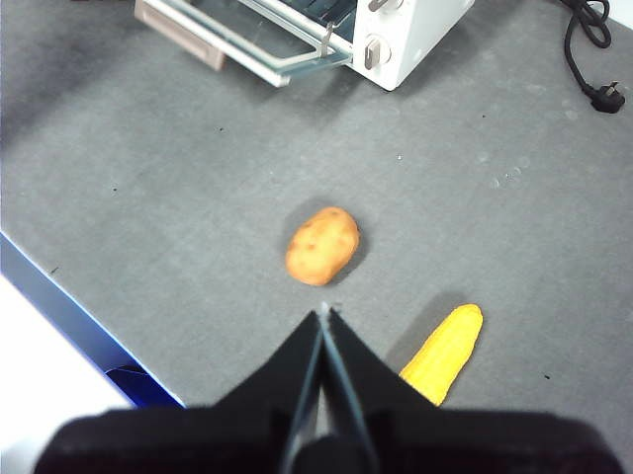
Query: What's the distance between the yellow corn cob seen at (443, 354) and the orange-brown potato seen at (322, 245), in inches?
Result: 6.1
Query: I'd like to know the width of the orange-brown potato. In inches, please.
Result: 2.5
Query: Can u tell how long the orange-brown potato is
In inches, please.
Result: 3.5
